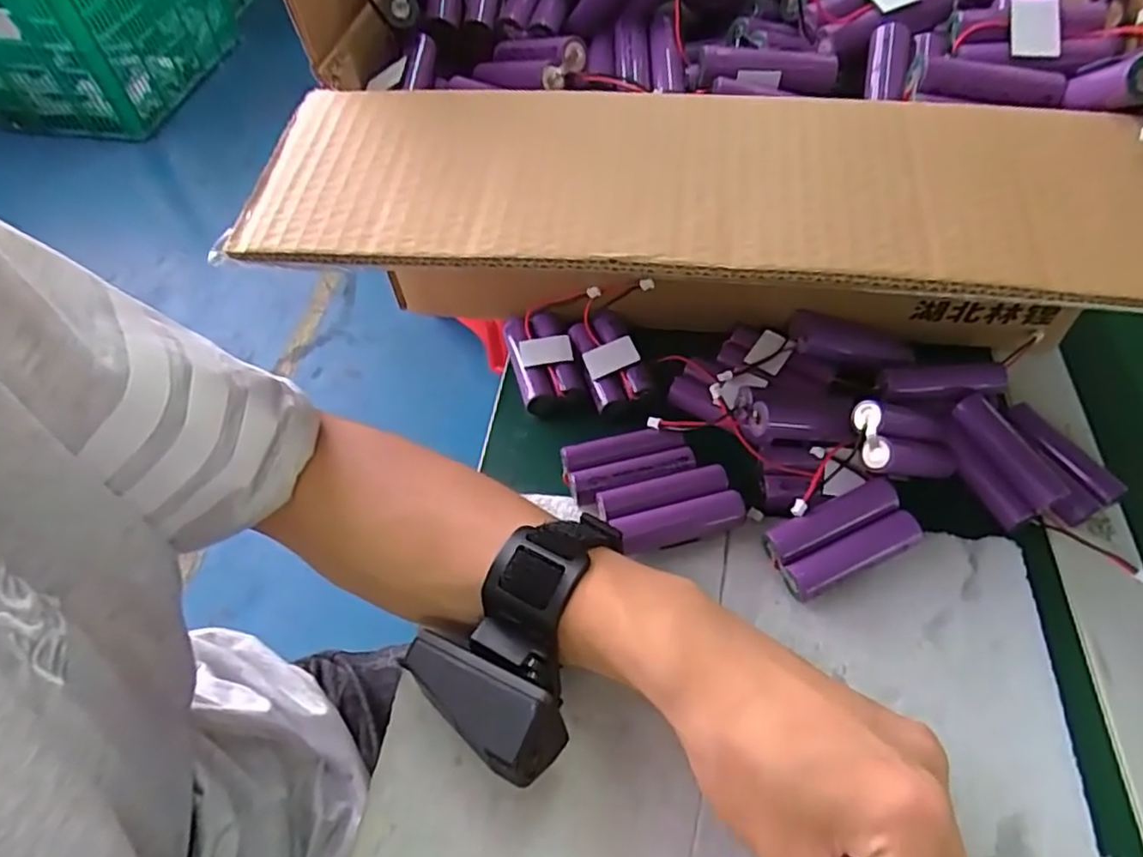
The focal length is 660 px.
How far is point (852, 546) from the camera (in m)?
0.309
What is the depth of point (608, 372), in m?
0.386
